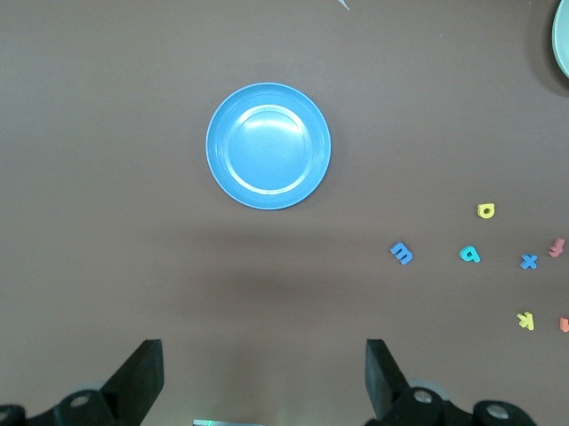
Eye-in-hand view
the blue plate at 268,141 width, estimated: 7.7 inches.
the blue plate at 268,141 distance from viewpoint: 22.0 inches.
